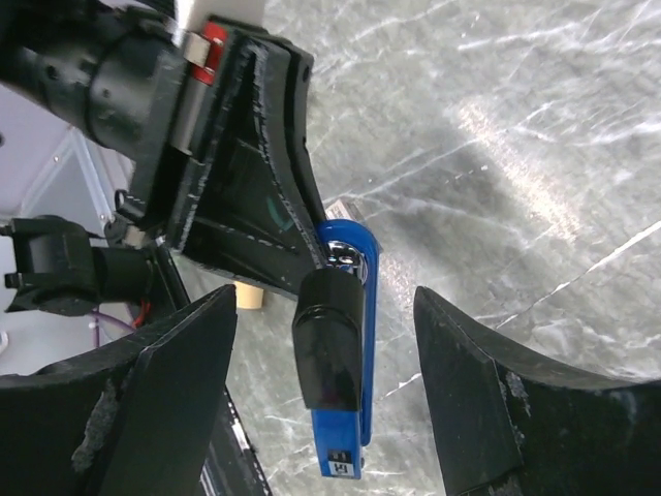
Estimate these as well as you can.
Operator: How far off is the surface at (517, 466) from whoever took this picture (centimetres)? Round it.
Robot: Roughly 6 cm
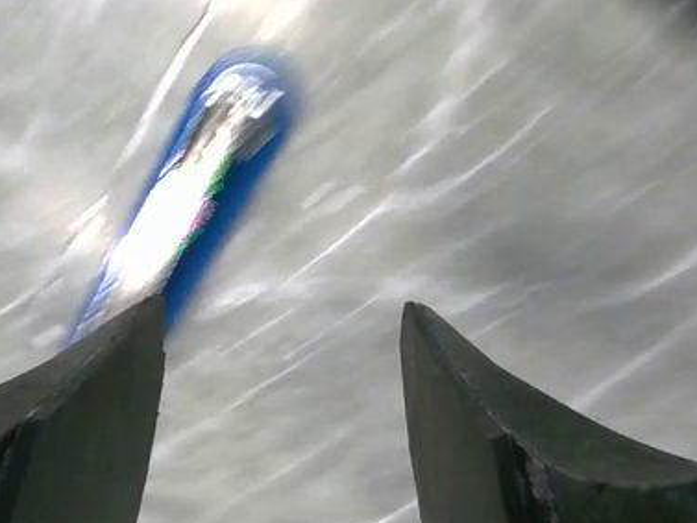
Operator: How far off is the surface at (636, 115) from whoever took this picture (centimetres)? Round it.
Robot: Roughly 27 cm
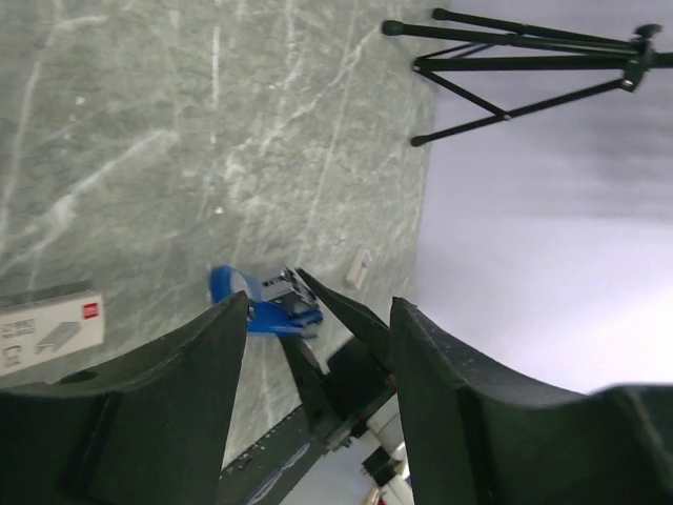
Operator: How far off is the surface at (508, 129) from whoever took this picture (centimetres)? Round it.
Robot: Roughly 79 cm
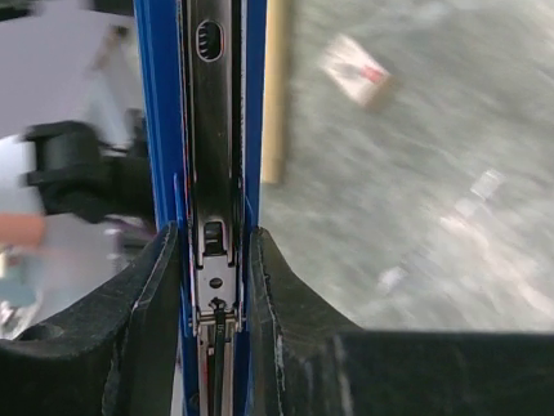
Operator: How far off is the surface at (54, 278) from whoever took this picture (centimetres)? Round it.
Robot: Roughly 75 cm
